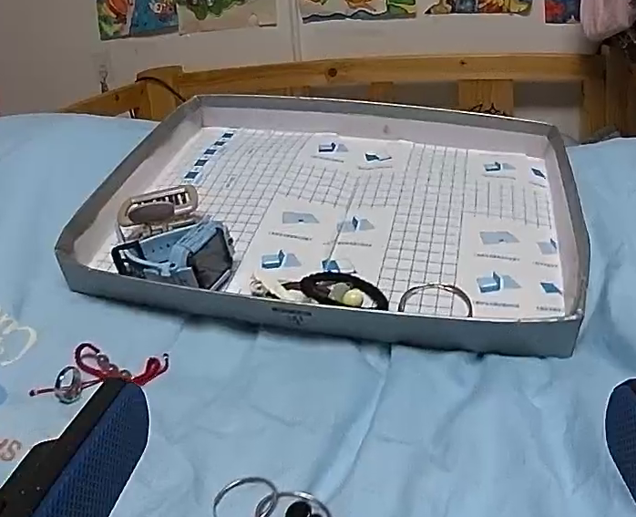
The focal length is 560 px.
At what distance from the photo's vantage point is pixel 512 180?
440mm

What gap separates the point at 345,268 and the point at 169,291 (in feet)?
0.384

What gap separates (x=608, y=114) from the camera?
1.048m

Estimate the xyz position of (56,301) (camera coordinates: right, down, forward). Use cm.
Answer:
(-19.0, 3.3, 37.6)

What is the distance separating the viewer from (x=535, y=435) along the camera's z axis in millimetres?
230

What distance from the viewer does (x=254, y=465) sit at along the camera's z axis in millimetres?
243

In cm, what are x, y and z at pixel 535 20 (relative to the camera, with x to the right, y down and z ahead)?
(46.4, -51.4, 107.1)

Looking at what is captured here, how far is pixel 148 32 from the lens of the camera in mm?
1298

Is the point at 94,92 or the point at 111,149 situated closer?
the point at 111,149

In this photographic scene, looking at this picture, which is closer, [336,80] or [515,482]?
[515,482]

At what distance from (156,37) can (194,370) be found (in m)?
1.208

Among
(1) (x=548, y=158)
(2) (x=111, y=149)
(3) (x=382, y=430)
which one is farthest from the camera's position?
(2) (x=111, y=149)

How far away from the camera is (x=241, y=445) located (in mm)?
257

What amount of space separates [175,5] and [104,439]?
1.364m

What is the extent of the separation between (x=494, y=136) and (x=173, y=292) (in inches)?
12.24

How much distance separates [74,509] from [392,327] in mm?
244

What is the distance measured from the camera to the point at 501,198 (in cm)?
42.3

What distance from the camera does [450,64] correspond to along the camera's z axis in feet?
3.682

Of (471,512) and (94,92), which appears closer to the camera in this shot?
(471,512)

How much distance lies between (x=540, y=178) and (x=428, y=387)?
0.811 ft

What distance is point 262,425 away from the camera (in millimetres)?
269

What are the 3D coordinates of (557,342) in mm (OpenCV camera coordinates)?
(130, 48, 286)

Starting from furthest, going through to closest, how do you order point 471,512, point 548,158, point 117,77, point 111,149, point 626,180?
point 117,77, point 111,149, point 548,158, point 626,180, point 471,512
